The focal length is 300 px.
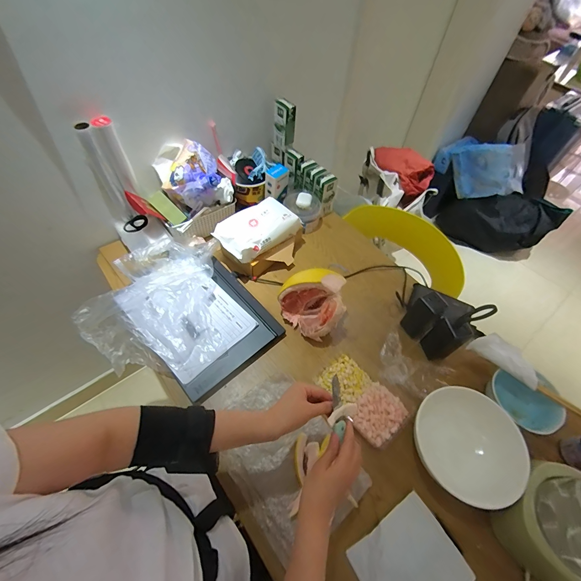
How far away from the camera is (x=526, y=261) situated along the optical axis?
1870 millimetres

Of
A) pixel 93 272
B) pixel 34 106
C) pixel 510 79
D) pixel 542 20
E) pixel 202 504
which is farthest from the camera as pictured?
pixel 510 79

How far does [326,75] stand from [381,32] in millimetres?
291

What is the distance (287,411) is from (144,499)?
0.206 metres

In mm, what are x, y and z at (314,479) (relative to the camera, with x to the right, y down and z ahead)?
(33, 268, 419)

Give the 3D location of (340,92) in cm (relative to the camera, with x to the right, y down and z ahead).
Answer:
(17.9, -70.4, 104.7)

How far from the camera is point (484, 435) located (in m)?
0.563

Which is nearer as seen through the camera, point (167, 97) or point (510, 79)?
point (167, 97)

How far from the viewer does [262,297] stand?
2.651 ft

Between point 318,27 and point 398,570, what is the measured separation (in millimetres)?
1249

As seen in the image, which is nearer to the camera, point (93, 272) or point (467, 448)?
point (467, 448)

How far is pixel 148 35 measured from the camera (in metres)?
0.582

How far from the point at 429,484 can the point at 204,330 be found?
566 mm

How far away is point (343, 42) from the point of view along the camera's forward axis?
91.1 cm

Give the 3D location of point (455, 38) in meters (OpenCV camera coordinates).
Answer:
(0.788, -1.205, 1.413)

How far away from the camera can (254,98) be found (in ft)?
2.823

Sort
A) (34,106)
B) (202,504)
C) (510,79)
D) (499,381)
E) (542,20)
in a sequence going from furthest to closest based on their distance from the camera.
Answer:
1. (510,79)
2. (542,20)
3. (499,381)
4. (34,106)
5. (202,504)

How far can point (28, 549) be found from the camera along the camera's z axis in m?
0.184

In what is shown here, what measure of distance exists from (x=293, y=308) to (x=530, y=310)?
5.545 feet

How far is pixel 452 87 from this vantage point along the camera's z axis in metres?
1.546

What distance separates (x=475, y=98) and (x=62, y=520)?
2219 mm

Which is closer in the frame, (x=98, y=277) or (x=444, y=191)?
(x=98, y=277)

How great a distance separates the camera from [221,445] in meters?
0.394
